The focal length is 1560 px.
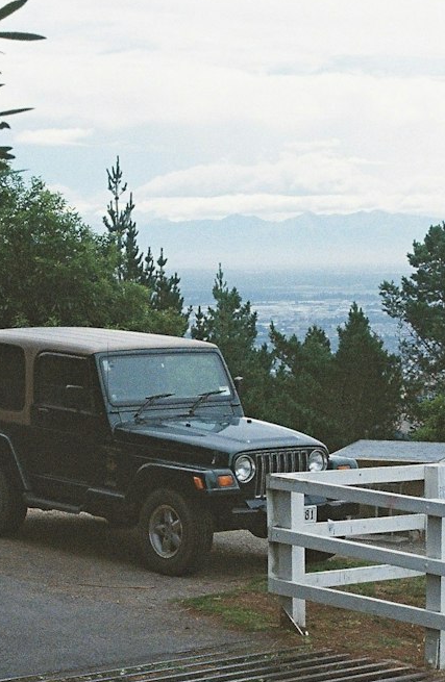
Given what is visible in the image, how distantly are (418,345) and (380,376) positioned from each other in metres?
16.1

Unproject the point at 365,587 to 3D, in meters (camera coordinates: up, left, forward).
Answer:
(-2.24, -1.29, 14.15)

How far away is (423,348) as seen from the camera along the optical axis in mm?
54197

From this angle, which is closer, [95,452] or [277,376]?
[95,452]

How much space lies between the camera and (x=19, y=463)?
51.0ft

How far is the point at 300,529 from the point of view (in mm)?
11552

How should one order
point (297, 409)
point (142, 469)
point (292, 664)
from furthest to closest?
point (297, 409)
point (142, 469)
point (292, 664)

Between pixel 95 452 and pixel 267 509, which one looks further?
pixel 95 452

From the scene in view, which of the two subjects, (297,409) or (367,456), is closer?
(367,456)

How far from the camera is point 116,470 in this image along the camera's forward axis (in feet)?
47.7

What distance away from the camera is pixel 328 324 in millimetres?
46274

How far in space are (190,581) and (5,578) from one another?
5.44 feet

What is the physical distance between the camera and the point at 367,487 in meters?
17.1

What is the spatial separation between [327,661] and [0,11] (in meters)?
7.28

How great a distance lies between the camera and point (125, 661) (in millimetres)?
10772

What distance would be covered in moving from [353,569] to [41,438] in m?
4.69

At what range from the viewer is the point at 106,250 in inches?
1105

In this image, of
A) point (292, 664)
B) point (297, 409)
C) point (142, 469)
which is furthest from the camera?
point (297, 409)

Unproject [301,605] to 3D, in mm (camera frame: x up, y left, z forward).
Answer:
(-1984, -594, 11673)

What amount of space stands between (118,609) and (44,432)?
10.1ft

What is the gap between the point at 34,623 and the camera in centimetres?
1205

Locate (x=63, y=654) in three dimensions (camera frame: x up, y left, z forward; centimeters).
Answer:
(-223, 113, 1098)

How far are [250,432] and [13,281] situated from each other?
12.9 m
